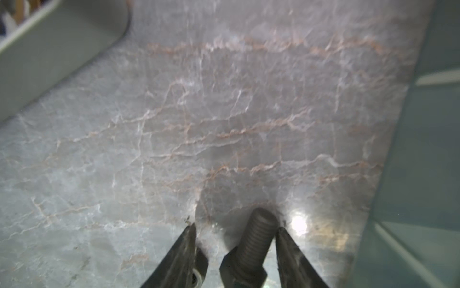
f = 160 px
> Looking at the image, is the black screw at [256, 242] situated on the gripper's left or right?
Right
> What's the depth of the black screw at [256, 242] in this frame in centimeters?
8.6 cm
